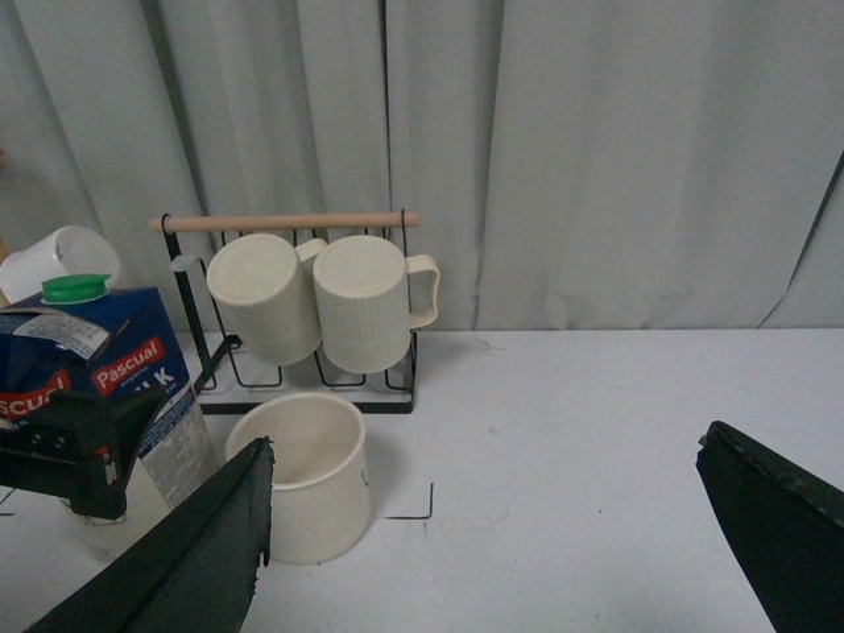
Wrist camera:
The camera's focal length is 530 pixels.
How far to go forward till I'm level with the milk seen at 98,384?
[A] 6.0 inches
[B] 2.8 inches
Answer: A
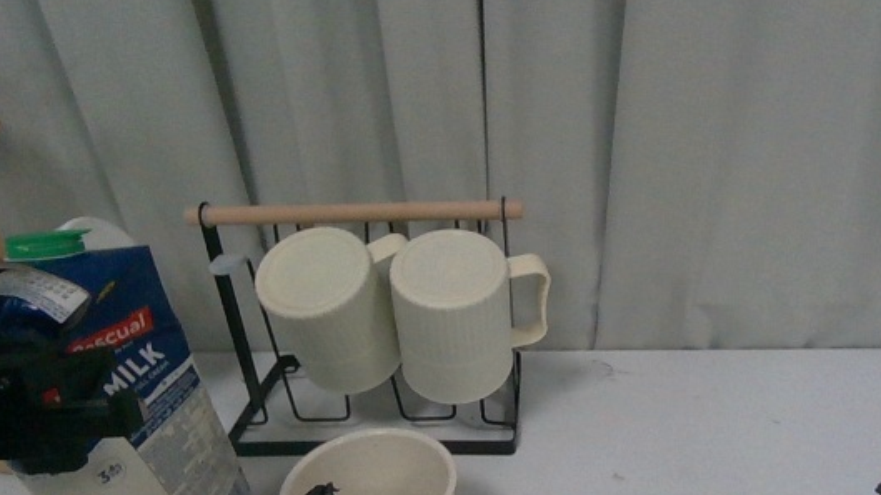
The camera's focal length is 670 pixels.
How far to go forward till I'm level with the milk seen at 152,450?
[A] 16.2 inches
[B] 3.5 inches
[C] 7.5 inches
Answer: C
